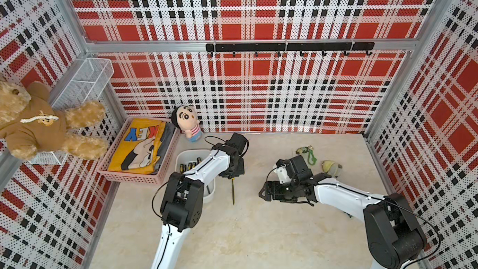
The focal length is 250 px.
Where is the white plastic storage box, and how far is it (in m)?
(184, 156), 1.079 m
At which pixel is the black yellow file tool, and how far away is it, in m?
(232, 185), 1.047 m
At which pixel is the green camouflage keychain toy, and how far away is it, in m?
(299, 150), 1.155 m
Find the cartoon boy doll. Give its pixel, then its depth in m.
(184, 117), 1.103 m
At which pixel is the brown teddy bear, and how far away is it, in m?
(31, 122), 0.560 m
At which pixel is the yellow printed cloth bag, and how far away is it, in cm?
(139, 147), 109.1 cm
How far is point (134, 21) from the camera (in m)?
0.864
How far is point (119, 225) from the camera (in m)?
0.948
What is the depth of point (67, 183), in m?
0.834
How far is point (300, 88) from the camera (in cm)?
110.5
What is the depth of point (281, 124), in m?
1.275
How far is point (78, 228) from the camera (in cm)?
88.6
